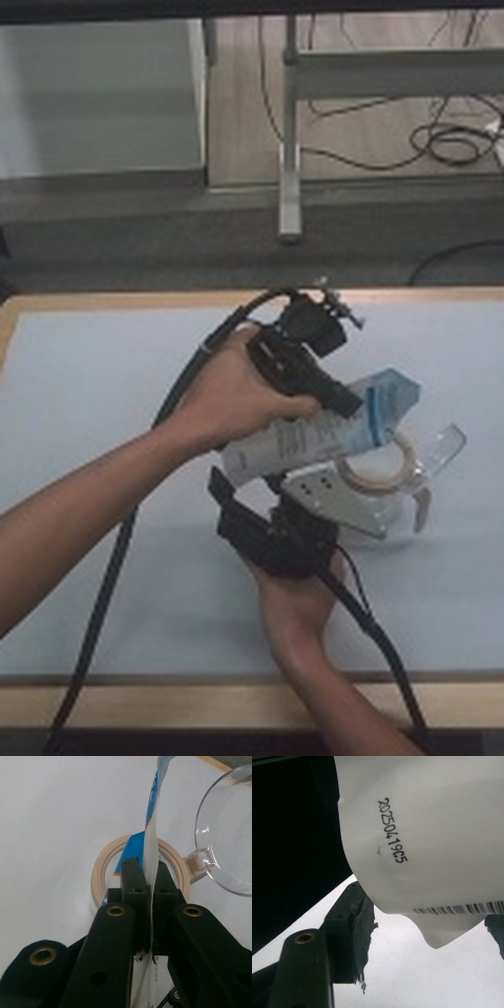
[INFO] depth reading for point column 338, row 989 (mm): 228
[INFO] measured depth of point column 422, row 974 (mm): 201
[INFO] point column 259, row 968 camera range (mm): 322
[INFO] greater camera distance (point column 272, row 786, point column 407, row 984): point column 272, row 786
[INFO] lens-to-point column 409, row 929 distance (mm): 261
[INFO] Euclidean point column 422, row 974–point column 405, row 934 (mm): 62
